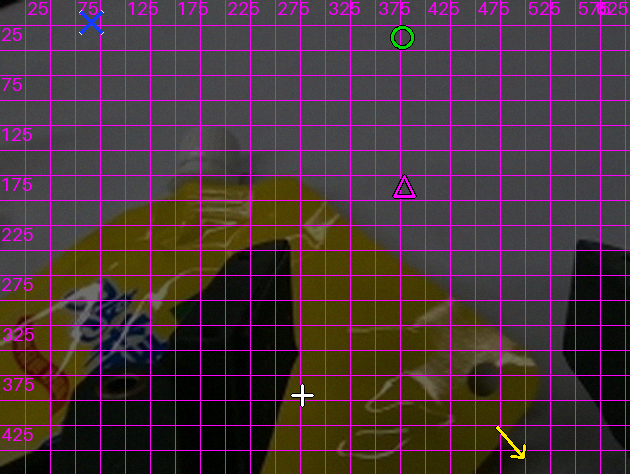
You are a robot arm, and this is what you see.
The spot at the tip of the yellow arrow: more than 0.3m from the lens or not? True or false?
False.
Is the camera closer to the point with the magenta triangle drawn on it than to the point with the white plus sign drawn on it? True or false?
False.
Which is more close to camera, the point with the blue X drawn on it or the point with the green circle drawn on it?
The point with the green circle drawn on it.
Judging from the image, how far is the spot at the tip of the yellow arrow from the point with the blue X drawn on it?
0.349m.
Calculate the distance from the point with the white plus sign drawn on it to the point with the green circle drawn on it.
0.144m.
